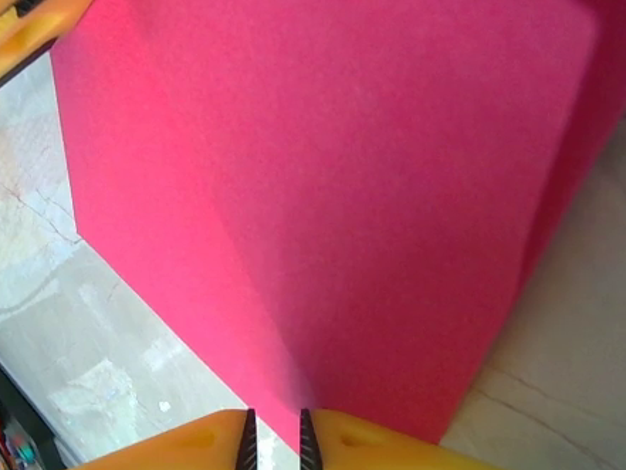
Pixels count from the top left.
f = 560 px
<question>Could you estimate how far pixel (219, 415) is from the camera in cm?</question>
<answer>8.4 centimeters</answer>
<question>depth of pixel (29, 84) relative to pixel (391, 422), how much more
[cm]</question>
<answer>3.7 centimeters</answer>
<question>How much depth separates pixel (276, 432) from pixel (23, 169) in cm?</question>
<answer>3.6 centimeters</answer>
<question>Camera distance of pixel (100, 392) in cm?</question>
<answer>18.6 centimeters</answer>
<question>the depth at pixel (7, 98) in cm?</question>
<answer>13.0 centimeters</answer>
